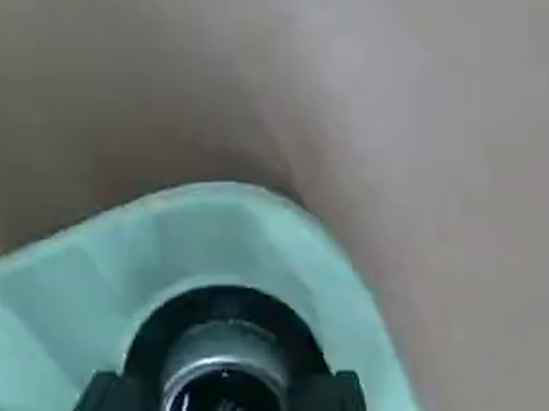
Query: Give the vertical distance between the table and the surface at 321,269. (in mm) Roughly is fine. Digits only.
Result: 54
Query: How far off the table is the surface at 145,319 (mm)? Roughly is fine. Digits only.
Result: 56
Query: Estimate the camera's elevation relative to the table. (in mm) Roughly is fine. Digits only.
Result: 226
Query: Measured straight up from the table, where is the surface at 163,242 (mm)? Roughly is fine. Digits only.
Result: 54
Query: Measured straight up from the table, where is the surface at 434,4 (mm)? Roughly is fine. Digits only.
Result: 0
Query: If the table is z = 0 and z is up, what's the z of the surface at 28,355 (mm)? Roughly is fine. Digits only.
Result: 55
